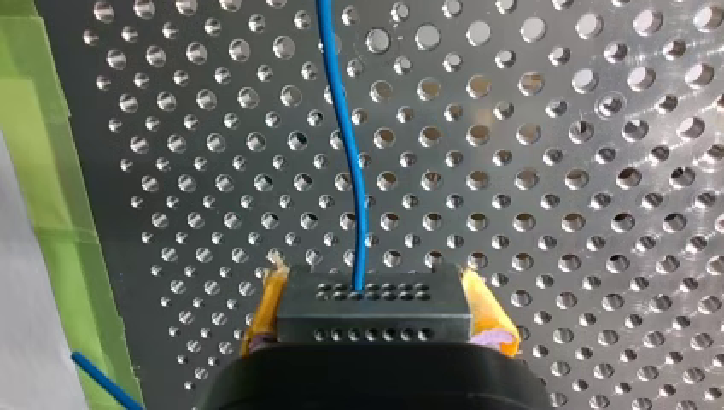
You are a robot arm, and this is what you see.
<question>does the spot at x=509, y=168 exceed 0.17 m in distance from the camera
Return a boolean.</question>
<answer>true</answer>
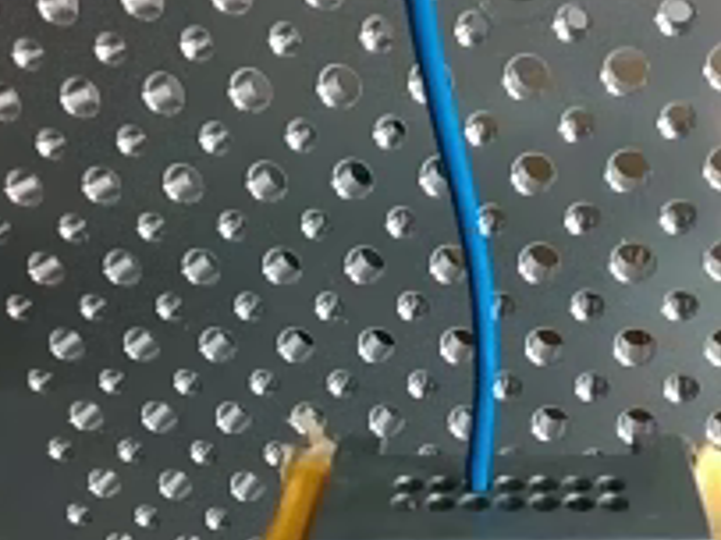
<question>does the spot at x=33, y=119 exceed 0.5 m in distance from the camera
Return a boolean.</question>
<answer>false</answer>
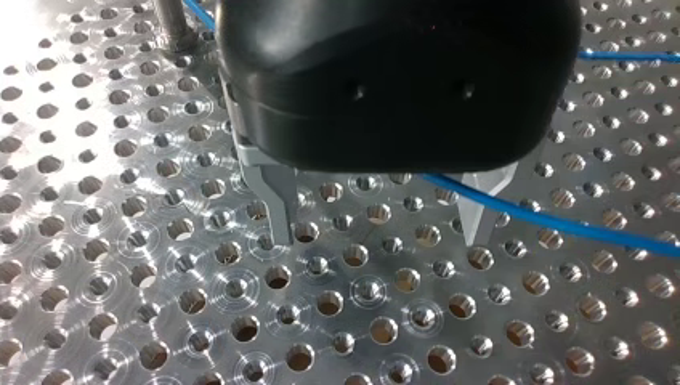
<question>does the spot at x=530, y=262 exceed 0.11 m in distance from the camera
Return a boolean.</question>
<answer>true</answer>
